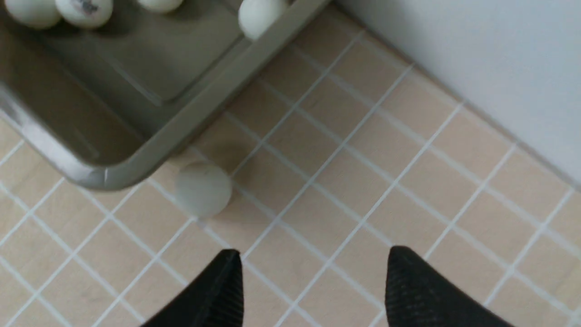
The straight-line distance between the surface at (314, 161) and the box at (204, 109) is 10.5 cm.
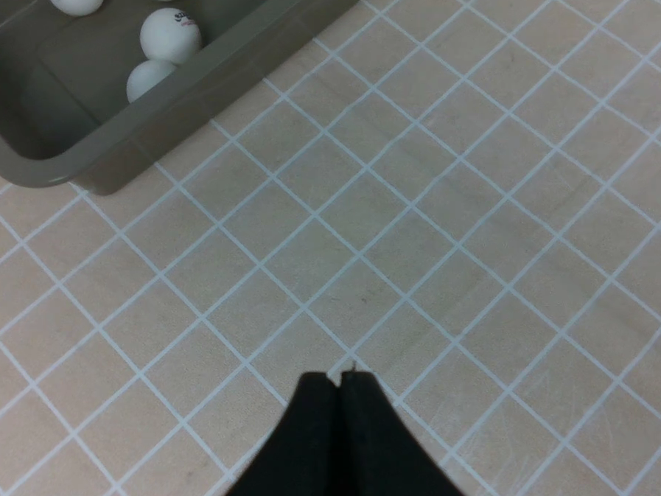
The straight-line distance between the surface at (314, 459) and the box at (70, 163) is 29.4 cm.
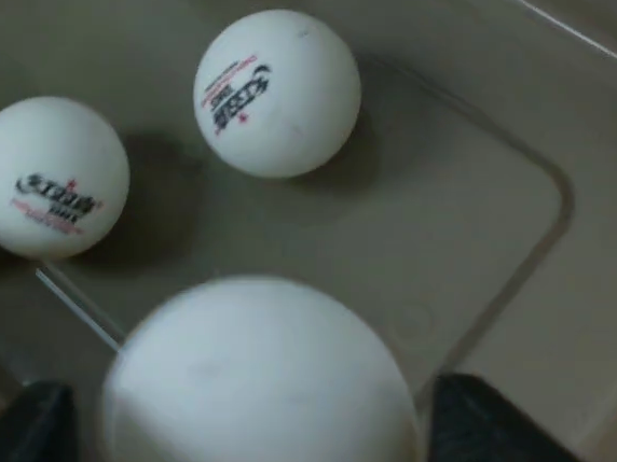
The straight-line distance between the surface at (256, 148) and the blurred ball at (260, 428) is 12.0 cm.
